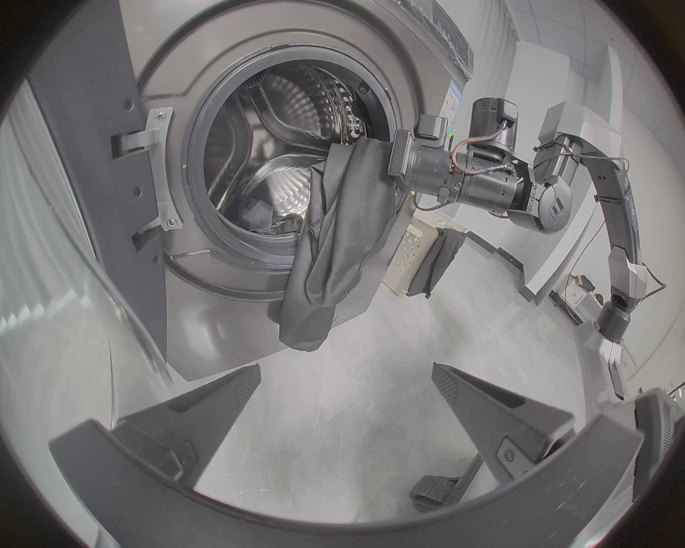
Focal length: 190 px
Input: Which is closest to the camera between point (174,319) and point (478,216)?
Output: point (174,319)
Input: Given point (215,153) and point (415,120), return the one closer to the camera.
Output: point (415,120)
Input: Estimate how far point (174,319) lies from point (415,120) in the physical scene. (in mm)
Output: 509 millimetres
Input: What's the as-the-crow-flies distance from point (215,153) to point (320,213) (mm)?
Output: 340 millimetres
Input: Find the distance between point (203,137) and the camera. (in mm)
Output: 126 millimetres
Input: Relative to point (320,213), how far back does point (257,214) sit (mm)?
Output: 166 millimetres
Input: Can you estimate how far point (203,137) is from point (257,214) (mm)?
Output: 294 millimetres
